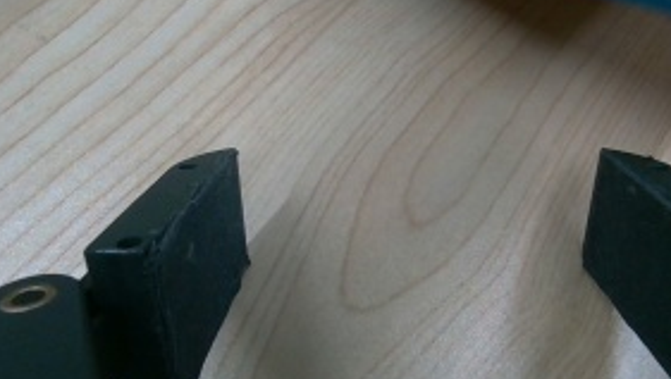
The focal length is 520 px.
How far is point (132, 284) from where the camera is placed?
6.9 cm

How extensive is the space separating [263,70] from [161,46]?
0.089ft

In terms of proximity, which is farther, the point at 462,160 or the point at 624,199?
the point at 462,160

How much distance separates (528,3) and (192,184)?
0.325ft

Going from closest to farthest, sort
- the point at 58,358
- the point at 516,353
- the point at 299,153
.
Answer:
1. the point at 58,358
2. the point at 516,353
3. the point at 299,153

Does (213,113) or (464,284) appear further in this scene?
(213,113)

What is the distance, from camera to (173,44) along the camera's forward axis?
13.2 centimetres

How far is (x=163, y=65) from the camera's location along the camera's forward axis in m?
0.129

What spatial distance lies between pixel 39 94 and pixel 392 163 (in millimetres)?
85

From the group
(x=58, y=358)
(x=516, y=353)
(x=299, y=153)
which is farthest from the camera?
(x=299, y=153)

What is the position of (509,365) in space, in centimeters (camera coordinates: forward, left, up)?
(9.2, -3.2, -3.3)

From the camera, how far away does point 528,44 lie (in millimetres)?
125

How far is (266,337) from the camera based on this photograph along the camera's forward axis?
98 millimetres

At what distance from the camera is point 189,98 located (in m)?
0.125

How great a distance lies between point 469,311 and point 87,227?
80 mm

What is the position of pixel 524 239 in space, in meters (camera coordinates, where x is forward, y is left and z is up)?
(0.103, -0.039, -0.010)

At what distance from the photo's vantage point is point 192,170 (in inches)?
3.51

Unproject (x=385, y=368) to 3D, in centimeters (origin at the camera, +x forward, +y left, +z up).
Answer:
(9.4, -0.9, -3.3)

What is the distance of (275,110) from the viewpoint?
12.1 centimetres

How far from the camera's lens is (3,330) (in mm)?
64

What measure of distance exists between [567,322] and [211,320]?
65 mm

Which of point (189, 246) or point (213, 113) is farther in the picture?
point (213, 113)

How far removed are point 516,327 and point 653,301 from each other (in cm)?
2.8
